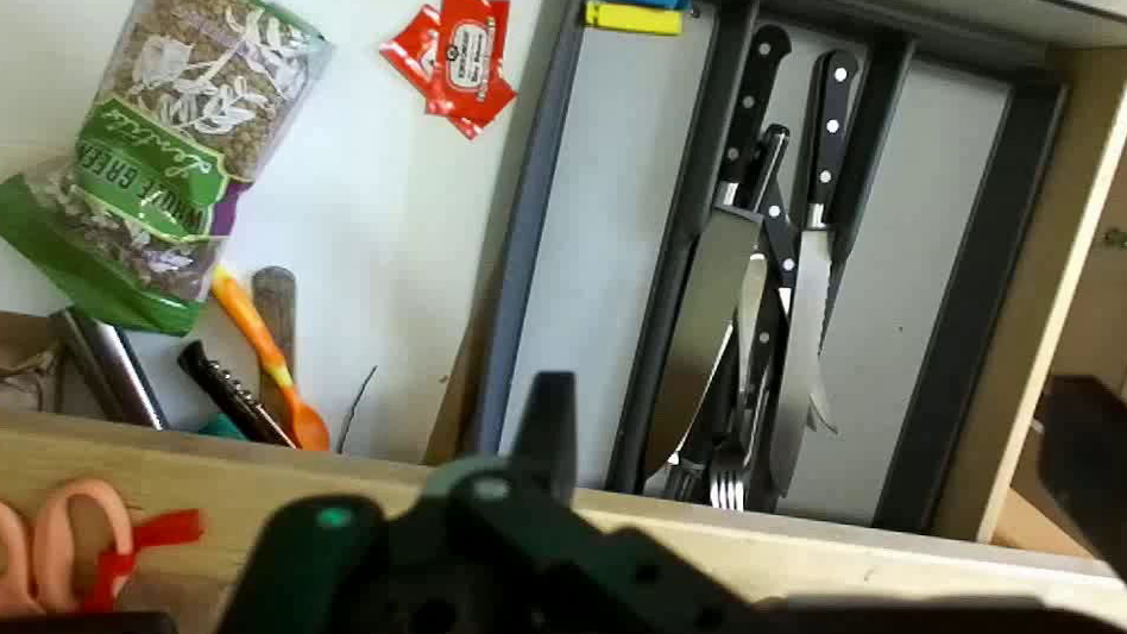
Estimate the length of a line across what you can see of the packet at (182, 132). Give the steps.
True span ≈ 22.0 cm
Opposite edges: (63, 293), (276, 6)
Span in the image = √((276 − 63)² + (293 − 6)²) = 357 px
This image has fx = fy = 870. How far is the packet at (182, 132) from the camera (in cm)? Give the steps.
Depth = focal length × true span ÷ span in the image = 870 × 22.0 ÷ 357 = 53.6 cm
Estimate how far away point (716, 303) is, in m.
0.579
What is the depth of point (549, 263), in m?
0.587
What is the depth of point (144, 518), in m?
0.407
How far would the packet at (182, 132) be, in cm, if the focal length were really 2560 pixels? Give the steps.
Depth = focal length × true span ÷ span in the image = 2560 × 22.0 ÷ 357 = 157.8 cm
